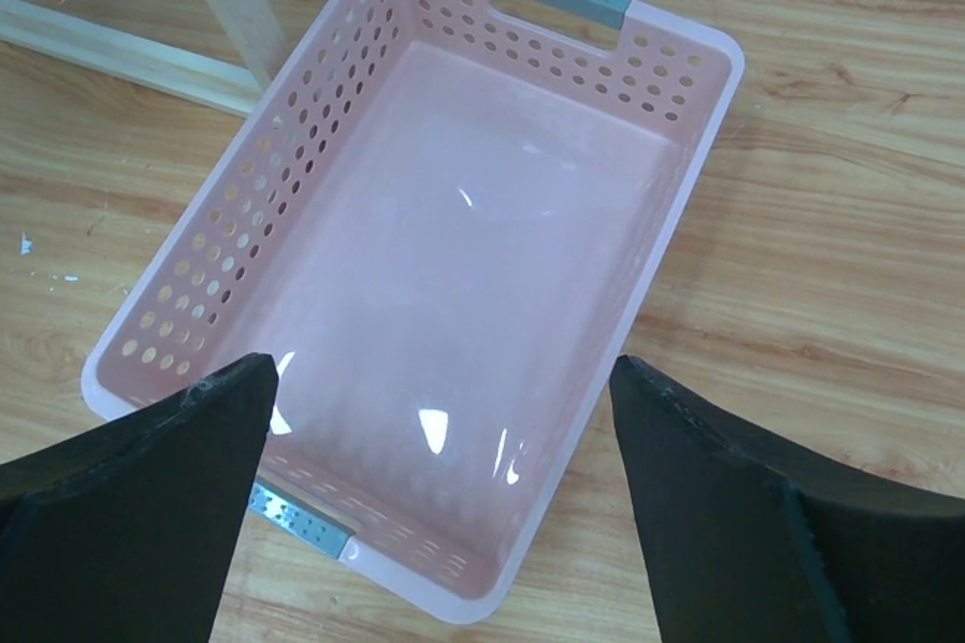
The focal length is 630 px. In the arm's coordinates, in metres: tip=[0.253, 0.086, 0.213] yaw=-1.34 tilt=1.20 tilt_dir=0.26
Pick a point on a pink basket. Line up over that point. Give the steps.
Pink basket: pixel (414, 245)
Going straight down, the gripper lands at: (484, 446)
Offset right in the image ≈ -0.040 m
Offset up in the image ≈ 0.116 m
Image right, in the arm's axes = (cos(yaw), sin(yaw)) = (cos(-1.34), sin(-1.34)) = (0.229, -0.973)
Image up, in the arm's axes = (-sin(yaw), cos(yaw)) = (0.973, 0.229)
Move = offset right · image right + offset up · image up = -0.040 · (0.229, -0.973) + 0.116 · (0.973, 0.229) = (0.104, 0.065) m
New position = tip + move = (0.253, 0.086) + (0.104, 0.065) = (0.357, 0.151) m
Length of the move = √(0.104² + 0.065²) = 0.123 m
Already lined up (within 0.02 m)? 0.123 ≥ 0.02, so no
